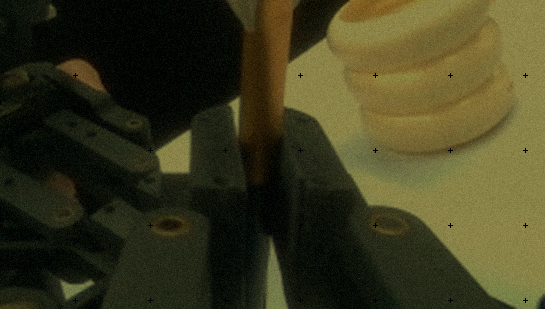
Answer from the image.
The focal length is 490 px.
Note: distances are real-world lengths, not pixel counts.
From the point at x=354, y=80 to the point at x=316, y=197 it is 27cm.
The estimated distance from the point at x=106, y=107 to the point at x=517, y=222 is 22cm.
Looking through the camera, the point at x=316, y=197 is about 8cm away.
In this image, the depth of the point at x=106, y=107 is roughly 16cm.
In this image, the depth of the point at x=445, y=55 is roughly 31cm.
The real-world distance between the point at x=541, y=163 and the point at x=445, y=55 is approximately 8cm.
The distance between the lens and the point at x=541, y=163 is 30cm.
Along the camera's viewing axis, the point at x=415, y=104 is 32cm out.
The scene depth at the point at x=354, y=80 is 34cm.
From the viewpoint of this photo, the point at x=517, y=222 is 27cm away.
